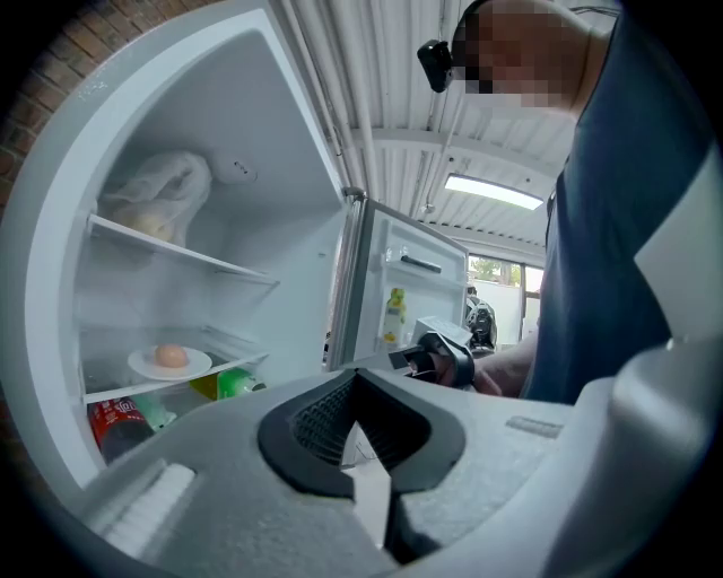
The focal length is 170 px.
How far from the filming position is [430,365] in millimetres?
162

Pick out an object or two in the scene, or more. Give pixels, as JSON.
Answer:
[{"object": "pale bag", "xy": [163, 192]}]

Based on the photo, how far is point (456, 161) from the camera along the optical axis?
1.56 meters

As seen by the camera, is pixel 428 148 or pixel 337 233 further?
pixel 428 148

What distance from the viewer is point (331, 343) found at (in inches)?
15.72

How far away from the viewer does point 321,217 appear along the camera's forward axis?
0.45m

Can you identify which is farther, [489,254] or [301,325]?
[489,254]

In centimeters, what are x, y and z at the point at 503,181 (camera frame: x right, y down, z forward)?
(183.5, -137.2, 160.2)

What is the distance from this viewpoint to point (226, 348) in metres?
0.43

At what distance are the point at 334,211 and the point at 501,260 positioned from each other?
4250 mm

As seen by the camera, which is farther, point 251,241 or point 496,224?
point 496,224

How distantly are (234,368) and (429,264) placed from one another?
23.57 inches

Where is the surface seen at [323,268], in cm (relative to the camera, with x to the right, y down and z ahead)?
(-9.4, -4.9, 42.6)

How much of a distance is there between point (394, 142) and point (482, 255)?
3.06 metres

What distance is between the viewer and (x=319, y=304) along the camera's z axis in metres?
0.42

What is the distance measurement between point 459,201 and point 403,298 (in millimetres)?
2725

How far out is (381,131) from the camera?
4.372 feet

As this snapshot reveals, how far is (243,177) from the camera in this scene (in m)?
0.30
